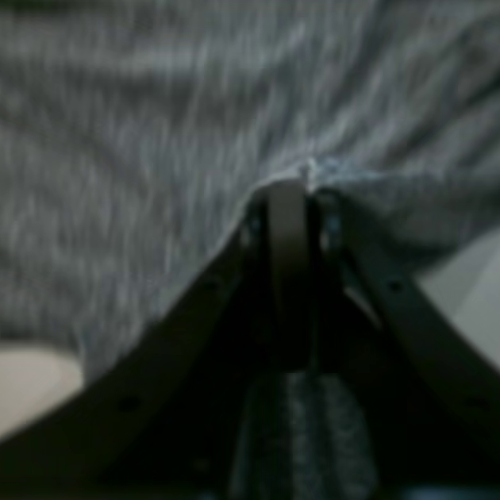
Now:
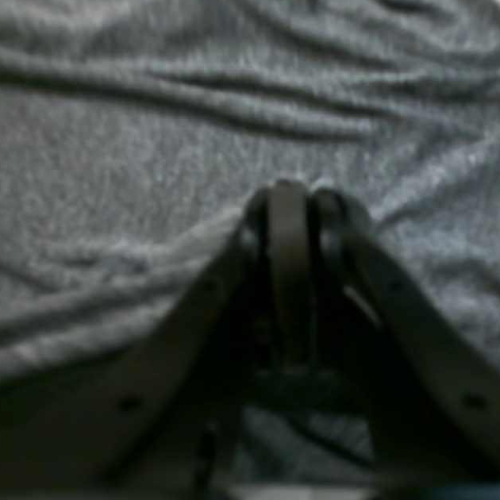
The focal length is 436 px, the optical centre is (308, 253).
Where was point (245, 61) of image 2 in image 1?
out of view
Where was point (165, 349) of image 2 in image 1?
on the gripper
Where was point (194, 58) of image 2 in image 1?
out of view
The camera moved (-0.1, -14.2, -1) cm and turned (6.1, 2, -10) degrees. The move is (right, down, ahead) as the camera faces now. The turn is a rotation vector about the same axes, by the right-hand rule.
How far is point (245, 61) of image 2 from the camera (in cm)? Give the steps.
In image 1: out of view, so can't triangulate
Depth: about 24.9 cm
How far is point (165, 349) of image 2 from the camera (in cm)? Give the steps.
In image 1: it moves with the camera, so can't triangulate
Depth: about 6.7 cm
